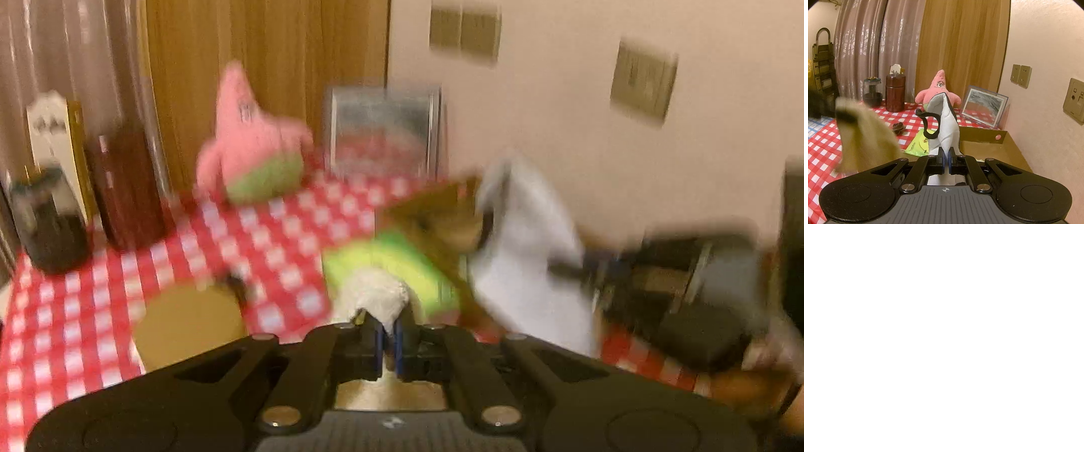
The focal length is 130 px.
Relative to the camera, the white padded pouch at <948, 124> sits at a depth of 151mm.
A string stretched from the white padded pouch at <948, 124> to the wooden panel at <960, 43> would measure 659mm.
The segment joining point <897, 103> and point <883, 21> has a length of 1482mm.
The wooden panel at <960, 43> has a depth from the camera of 639mm.
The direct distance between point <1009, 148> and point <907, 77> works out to 1503mm.
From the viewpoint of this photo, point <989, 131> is 487mm away.
